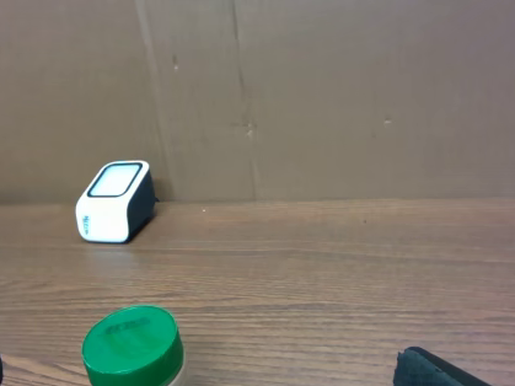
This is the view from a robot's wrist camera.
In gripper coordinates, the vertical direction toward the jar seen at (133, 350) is down.
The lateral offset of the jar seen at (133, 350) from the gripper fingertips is 0.047 m to the left.
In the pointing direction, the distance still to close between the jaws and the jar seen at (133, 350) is 0.125 m.
